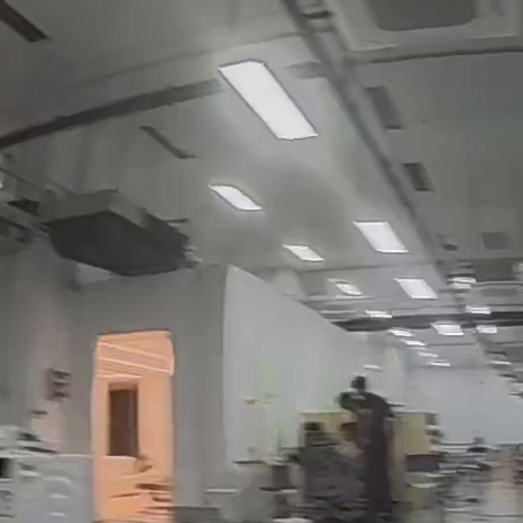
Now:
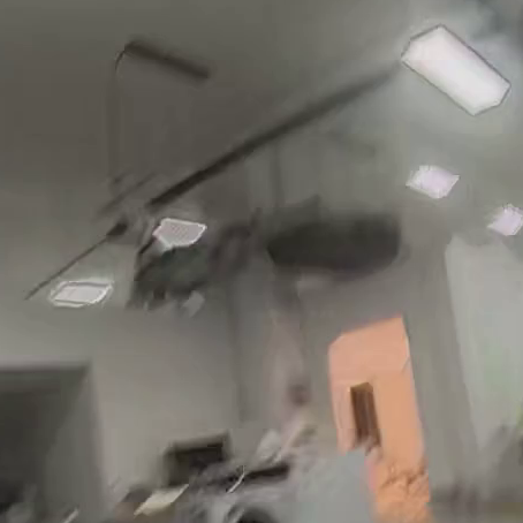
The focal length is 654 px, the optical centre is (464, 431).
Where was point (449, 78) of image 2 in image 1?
[263, 106]
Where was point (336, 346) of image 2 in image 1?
[104, 343]
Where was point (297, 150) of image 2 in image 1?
[106, 138]
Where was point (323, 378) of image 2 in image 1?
[85, 373]
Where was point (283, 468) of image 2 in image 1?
[2, 464]
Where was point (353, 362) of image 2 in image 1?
[118, 362]
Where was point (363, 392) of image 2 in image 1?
[125, 394]
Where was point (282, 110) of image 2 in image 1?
[109, 92]
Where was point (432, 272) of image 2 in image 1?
[211, 289]
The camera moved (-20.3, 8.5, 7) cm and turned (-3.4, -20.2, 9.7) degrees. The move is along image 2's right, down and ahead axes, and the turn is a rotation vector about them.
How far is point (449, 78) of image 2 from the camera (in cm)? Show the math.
In image 1: (263, 106)
Lens distortion: too large to triangulate
Depth by eye: about 459.4 cm
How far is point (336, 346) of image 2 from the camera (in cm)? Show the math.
In image 1: (104, 343)
Lens distortion: too large to triangulate
Depth by eye: about 841.8 cm
